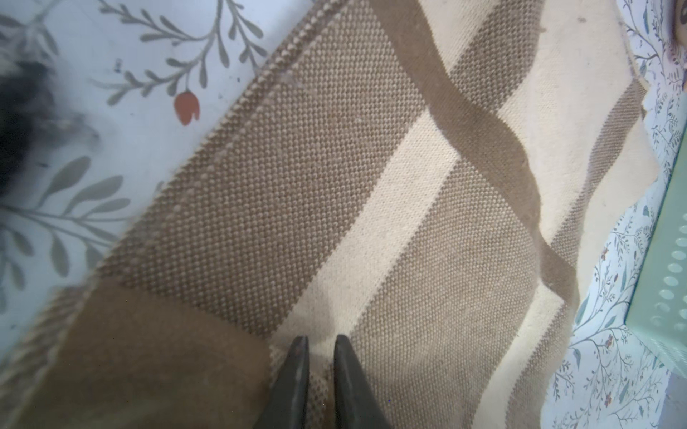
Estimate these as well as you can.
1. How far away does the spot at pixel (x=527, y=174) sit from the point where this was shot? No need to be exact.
12 cm
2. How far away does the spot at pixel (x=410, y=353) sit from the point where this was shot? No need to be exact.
11 cm
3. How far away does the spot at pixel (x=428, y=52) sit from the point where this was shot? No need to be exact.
10 cm
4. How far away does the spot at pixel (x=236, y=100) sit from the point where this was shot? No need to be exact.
9 cm
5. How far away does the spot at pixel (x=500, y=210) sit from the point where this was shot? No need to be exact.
12 cm
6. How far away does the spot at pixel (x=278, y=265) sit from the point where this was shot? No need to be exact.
9 cm
